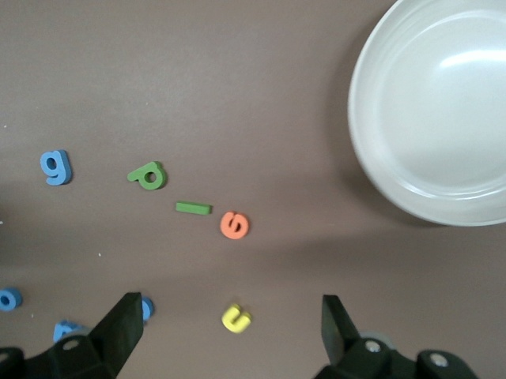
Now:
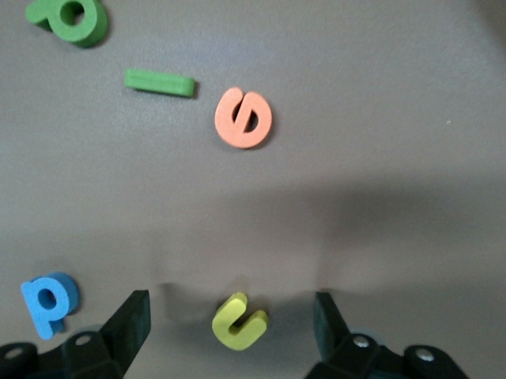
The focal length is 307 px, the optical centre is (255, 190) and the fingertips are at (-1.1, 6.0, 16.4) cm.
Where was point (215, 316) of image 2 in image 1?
[223, 315]
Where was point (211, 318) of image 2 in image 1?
[221, 316]
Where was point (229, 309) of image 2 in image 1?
[230, 312]
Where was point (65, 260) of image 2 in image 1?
[146, 291]
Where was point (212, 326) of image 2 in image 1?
[222, 320]
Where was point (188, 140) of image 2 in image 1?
[207, 234]
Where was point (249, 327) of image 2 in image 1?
[241, 321]
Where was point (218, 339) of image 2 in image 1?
[225, 326]
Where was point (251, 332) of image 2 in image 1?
[242, 323]
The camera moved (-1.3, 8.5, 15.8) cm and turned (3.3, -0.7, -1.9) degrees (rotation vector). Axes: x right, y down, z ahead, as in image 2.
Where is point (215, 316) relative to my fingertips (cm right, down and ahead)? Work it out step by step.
Same point in image 1: (223, 315)
Lens distortion: small, but the shift is too small to rely on once the turn is undone
Depth by eye ~ 15.2 cm
Right of the camera = (x - centre x) * depth / focal length = (215 - 255) * 15.2 / 307 = -2.0 cm
Down from the camera = (y - centre y) * depth / focal length = (316 - 190) * 15.2 / 307 = 6.2 cm
From the fingertips = (right, down, depth) - fingertips = (-2.0, 6.2, 15.2) - (-1.1, 6.0, 16.4) = (-0.9, 0.2, -1.2) cm
If I closed now, would that point be between the fingertips? yes
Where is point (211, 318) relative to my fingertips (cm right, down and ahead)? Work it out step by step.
Same point in image 1: (221, 316)
Lens distortion: small
Corrected for the turn = (221, 316) rotated by (-3.3, 0.7, 1.9) degrees = (219, 336)
Parallax in y = 336 - 318 = 18 px
Pixels from centre = 336 - 190 = 146 px
Depth = (focal length * move down - pixels from centre * move ahead) / parallax = (307 * 8.5 - 146 * 15.8) / 18 = (2609.5 - 2306.8) / 18 = 302.7 / 18 = 16.8 cm
Right of the camera = (x - centre x) * depth / focal length = (211 - 255) * 16.8 / 307 = -2.4 cm
Down from the camera = (y - centre y) * depth / focal length = (318 - 190) * 16.8 / 307 = 7.0 cm
From the fingertips = (right, down, depth) - fingertips = (-2.4, 7.0, 16.8) - (-1.1, 6.0, 16.4) = (-1.3, 1.0, 0.4) cm
If I closed now, would that point be between the fingertips? maybe
